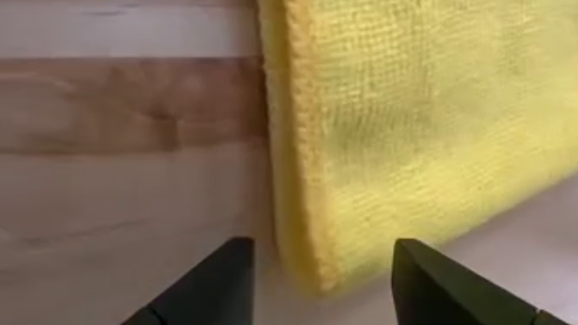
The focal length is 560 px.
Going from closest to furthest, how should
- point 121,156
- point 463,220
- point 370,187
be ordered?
point 121,156, point 370,187, point 463,220

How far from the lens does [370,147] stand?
0.116 metres

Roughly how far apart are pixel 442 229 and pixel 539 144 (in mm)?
42

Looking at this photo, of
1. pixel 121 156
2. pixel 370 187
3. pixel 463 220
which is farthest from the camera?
pixel 463 220

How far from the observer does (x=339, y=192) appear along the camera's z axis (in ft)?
0.373

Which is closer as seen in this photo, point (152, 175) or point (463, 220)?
point (152, 175)

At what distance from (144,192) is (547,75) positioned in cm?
11.2

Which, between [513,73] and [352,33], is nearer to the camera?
[352,33]

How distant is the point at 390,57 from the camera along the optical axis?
0.114 metres

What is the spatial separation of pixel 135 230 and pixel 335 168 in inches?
1.60

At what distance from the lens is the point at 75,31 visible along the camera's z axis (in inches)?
3.26

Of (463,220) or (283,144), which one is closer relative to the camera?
(283,144)

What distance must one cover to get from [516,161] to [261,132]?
7.7 cm

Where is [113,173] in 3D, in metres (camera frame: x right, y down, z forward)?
(-0.029, 0.002, 0.092)

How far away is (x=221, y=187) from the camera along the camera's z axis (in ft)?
0.345

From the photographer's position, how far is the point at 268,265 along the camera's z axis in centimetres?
11.7

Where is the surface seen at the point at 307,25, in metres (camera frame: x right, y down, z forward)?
(0.003, -0.025, 0.102)

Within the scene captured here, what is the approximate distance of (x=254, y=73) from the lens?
0.104 metres

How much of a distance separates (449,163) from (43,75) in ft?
0.298

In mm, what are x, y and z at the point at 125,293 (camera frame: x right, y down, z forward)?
(-29, 23, 98)

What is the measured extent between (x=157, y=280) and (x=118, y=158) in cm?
2.5

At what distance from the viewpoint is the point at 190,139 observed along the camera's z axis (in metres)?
0.099

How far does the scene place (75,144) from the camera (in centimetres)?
8.7
